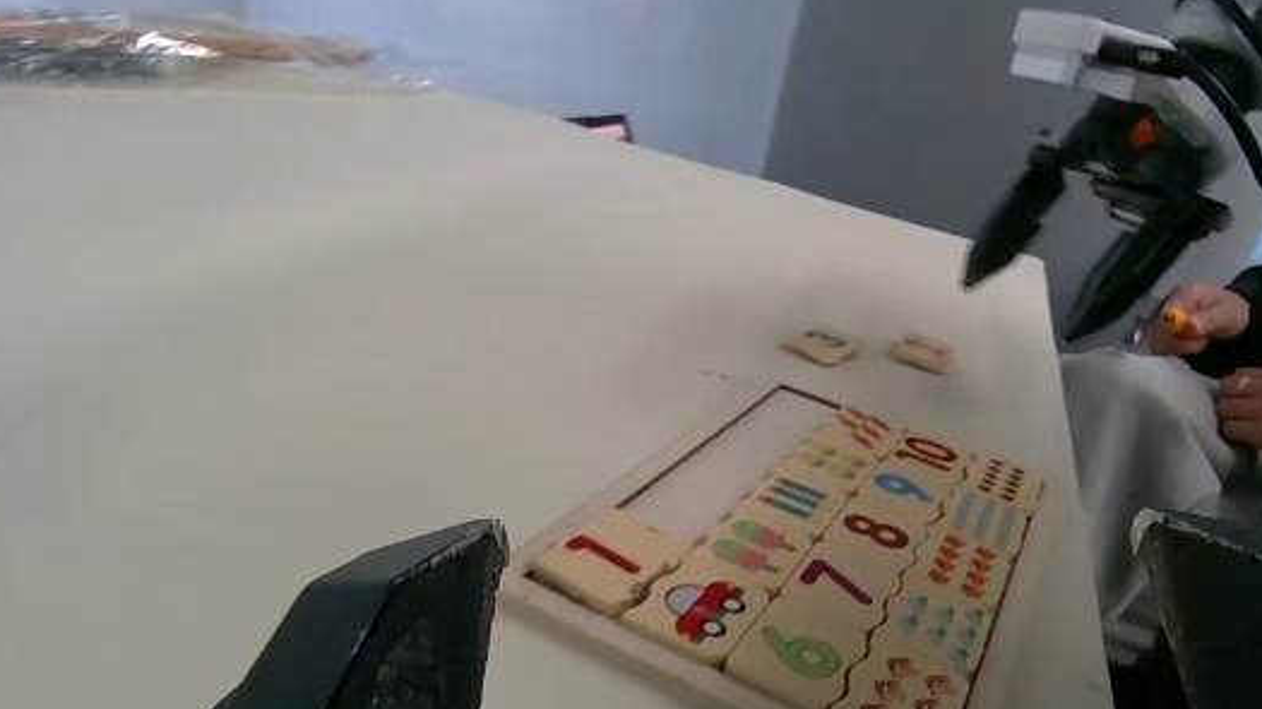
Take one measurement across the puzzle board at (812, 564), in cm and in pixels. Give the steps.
Actual span ≈ 12.9 cm
Endpoints: (623, 479), (1015, 655)
Span in pixels = √((1015 − 623)² + (655 − 479)²) = 430 px
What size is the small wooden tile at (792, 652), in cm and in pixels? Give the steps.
Actual span ≈ 2.7 cm
Endpoints: (747, 631), (844, 676)
Span in pixels = √((844 − 747)² + (676 − 631)²) = 107 px
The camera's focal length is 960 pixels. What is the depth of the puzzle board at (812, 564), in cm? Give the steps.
Distance from the camera = focal length × actual span / span in pixels = 960 × 12.9 / 430 = 28.8 cm
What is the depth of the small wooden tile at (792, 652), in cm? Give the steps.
Distance from the camera = focal length × actual span / span in pixels = 960 × 2.7 / 107 = 24.2 cm
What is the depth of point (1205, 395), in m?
0.927
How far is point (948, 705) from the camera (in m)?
0.237
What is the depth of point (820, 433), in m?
0.364
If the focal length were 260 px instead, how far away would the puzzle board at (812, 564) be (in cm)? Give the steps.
Distance from the camera = focal length × actual span / span in pixels = 260 × 12.9 / 430 = 7.8 cm
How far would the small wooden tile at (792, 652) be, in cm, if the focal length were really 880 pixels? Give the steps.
Distance from the camera = focal length × actual span / span in pixels = 880 × 2.7 / 107 = 22.2 cm
